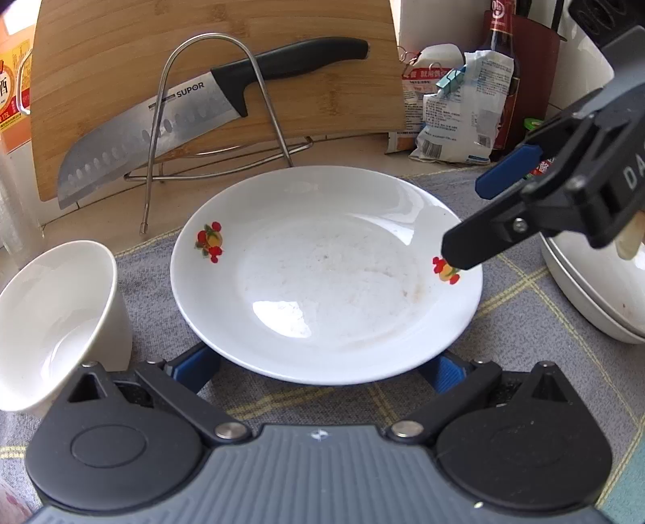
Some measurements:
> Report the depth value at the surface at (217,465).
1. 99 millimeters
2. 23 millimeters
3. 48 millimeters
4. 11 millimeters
3
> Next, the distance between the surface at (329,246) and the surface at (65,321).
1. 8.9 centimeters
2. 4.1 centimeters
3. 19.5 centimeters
3
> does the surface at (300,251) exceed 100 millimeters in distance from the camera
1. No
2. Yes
2
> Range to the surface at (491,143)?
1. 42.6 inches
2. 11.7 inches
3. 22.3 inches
2
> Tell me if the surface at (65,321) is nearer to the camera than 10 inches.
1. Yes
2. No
1
